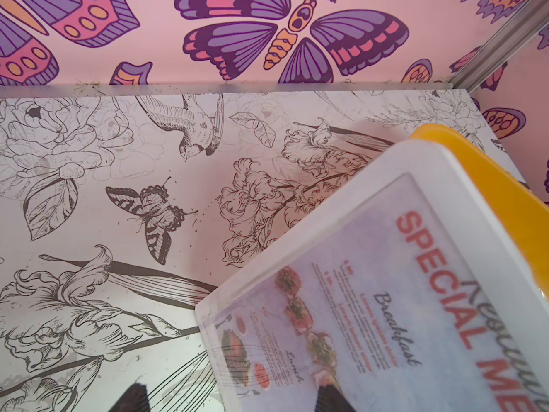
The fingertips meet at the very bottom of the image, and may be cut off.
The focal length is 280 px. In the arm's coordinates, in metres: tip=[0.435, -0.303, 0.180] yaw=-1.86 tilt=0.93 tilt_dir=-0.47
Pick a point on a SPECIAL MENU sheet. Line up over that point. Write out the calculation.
SPECIAL MENU sheet: at (409, 326)
Spot straight below the gripper: (189, 390)
Gap right in the picture ≈ 0.064 m
Gap up in the picture ≈ 0.023 m
Picture right, in the arm's axes = (cos(yaw), sin(yaw)) = (cos(-1.86), sin(-1.86)) = (-0.285, -0.958)
Picture up, in the arm's axes = (-sin(yaw), cos(yaw)) = (0.958, -0.285)
Move = gap right × picture right + gap up × picture up = 0.064 × (-0.285, -0.958) + 0.023 × (0.958, -0.285) = (0.004, -0.068) m
New position = tip + move = (0.435, -0.303) + (0.004, -0.068) = (0.439, -0.371) m
Distance to move = √(0.004² + (-0.068)²) = 0.068 m
Lined up already (within 0.02 m)? 0.068 ≥ 0.02, so no
